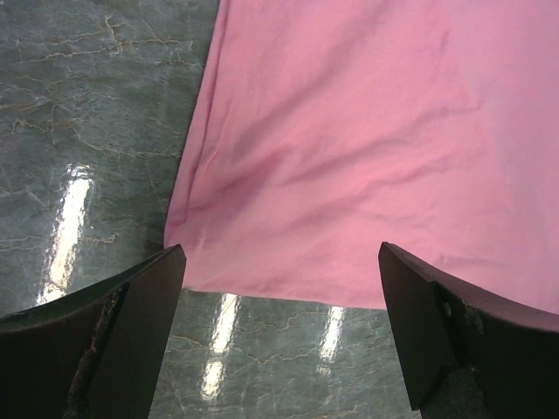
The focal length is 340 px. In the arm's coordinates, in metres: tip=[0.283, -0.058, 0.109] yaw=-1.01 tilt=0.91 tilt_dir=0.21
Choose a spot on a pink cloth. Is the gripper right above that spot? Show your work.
Pink cloth: at (358, 124)
Going straight down, the gripper lands at: (227, 231)
Offset right in the picture ≈ 0.107 m
Offset up in the picture ≈ 0.083 m
Picture right, in the arm's axes = (cos(yaw), sin(yaw)) = (cos(-1.01), sin(-1.01)) = (0.532, -0.847)
Picture up, in the arm's axes = (-sin(yaw), cos(yaw)) = (0.847, 0.532)
Move = offset right × picture right + offset up × picture up = 0.107 × (0.532, -0.847) + 0.083 × (0.847, 0.532) = (0.127, -0.046) m
New position = tip + move = (0.283, -0.058) + (0.127, -0.046) = (0.410, -0.104) m
Length of the move = √(0.127² + (-0.046)²) = 0.135 m
Lined up (within 0.02 m)? 0.135 ≥ 0.02, so no
